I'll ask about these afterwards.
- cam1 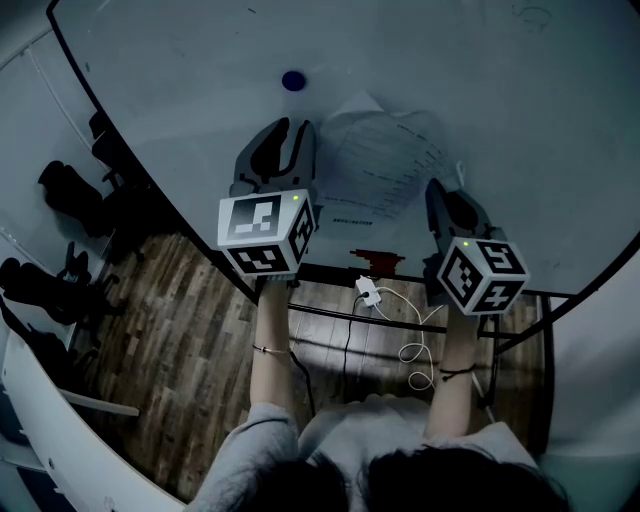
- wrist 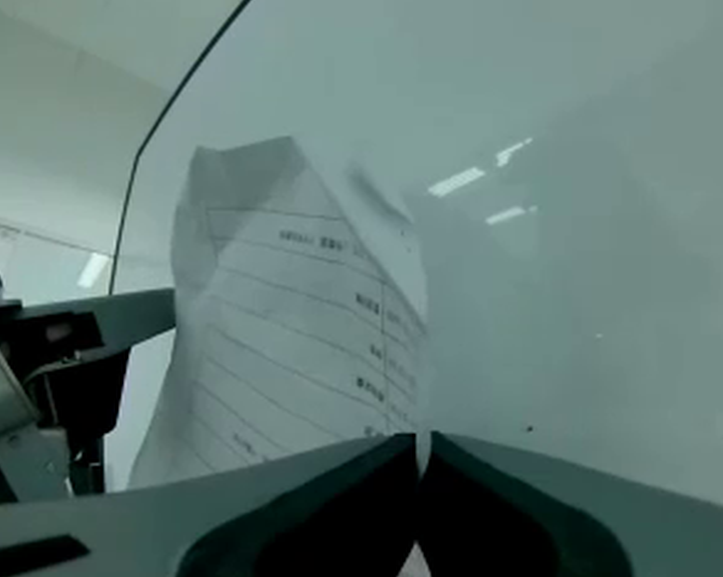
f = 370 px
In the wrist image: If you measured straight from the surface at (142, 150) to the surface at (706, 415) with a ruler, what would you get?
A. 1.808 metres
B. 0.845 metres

B. 0.845 metres

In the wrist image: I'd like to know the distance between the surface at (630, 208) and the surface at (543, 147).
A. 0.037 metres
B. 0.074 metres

A. 0.037 metres

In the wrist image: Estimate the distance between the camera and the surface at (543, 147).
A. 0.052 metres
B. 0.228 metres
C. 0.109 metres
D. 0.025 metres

C. 0.109 metres

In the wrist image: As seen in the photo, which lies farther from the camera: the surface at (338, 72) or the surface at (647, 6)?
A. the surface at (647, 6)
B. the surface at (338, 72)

B. the surface at (338, 72)

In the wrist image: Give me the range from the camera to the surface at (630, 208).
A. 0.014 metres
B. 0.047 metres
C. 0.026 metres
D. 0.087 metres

D. 0.087 metres

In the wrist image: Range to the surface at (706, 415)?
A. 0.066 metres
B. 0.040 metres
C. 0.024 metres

A. 0.066 metres

